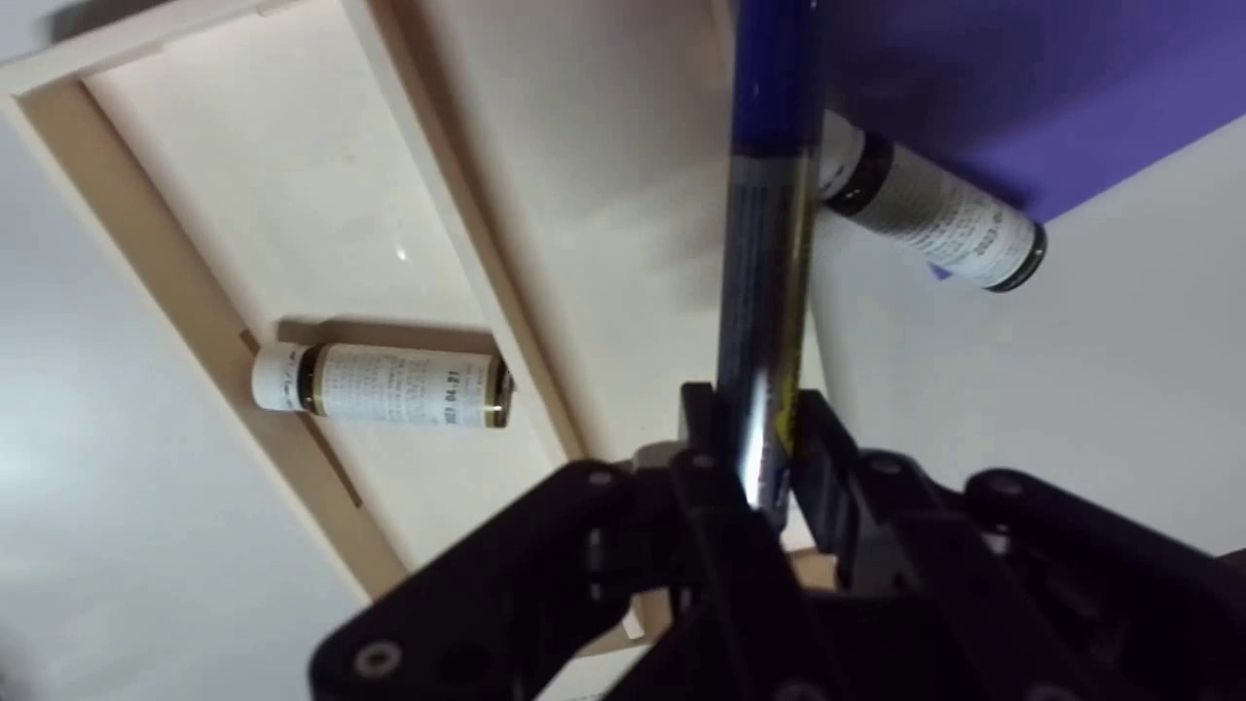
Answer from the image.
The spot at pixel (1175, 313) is 0.0cm above the table.
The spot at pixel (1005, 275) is 2.0cm above the table.
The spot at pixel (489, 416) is 2.4cm above the table.
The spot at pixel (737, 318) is 7.8cm above the table.
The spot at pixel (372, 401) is 2.3cm above the table.
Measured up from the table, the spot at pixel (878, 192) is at 2.6cm.
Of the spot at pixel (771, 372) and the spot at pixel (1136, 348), the spot at pixel (771, 372) is higher.
